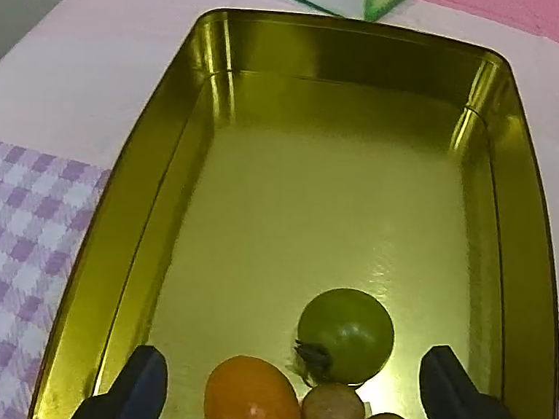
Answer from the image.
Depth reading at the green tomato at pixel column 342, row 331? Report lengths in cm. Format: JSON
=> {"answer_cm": 16}
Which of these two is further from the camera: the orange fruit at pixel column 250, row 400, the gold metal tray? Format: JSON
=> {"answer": "gold metal tray"}
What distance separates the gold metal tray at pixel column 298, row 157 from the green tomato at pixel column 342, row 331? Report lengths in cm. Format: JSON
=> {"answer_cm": 11}
